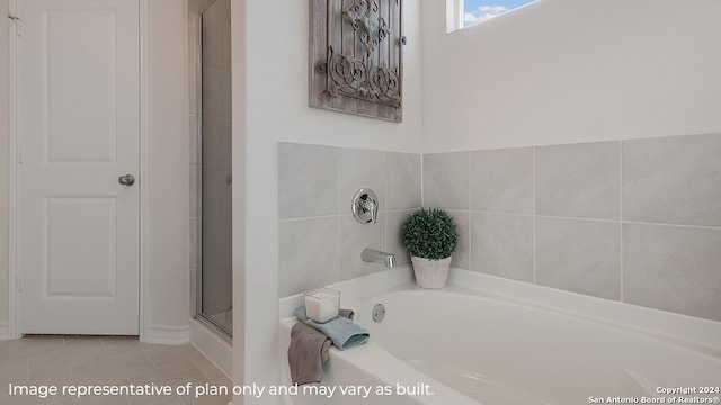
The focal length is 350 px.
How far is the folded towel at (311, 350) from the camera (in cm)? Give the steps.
Endpoints: (303, 322), (294, 385)
Physical span ≈ 19.2 cm
Span in the image = sqrt((303 - 294)^2 + (385 - 322)^2) = 64 px
Depth = focal length * physical span / span in the image = 350 * 19.2 / 64 = 105.0 cm
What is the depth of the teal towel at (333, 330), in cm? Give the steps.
Endpoints: (302, 306), (358, 346)
Physical span ≈ 21.2 cm
Span in the image = sqrt((358 - 302)^2 + (346 - 306)^2) = 69 px
Depth = focal length * physical span / span in the image = 350 * 21.2 / 69 = 107.5 cm
